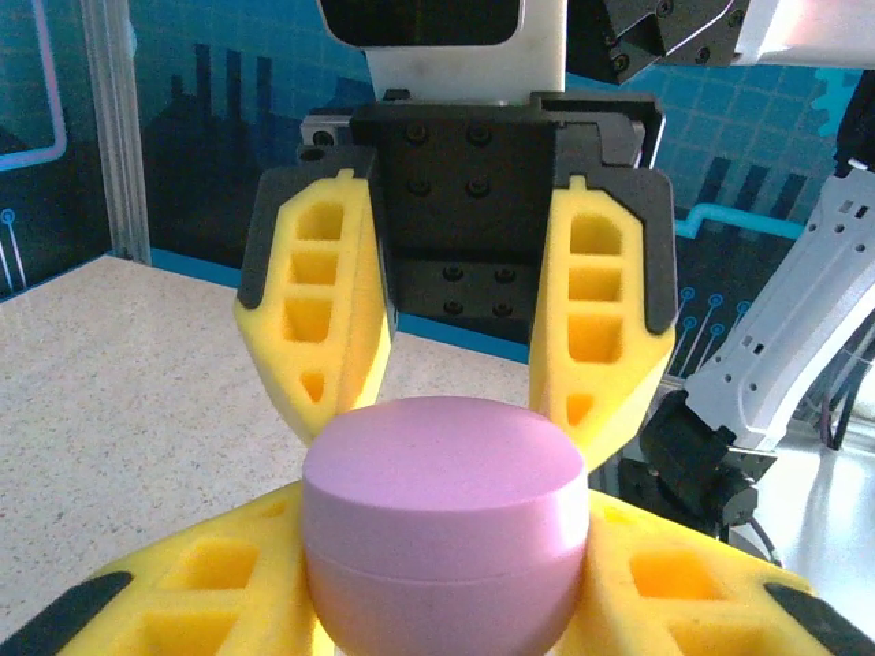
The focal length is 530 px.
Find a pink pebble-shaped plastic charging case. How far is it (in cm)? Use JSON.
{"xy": [445, 506], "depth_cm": 5.6}
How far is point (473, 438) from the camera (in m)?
0.073
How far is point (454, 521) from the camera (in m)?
0.055
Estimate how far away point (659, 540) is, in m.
0.068
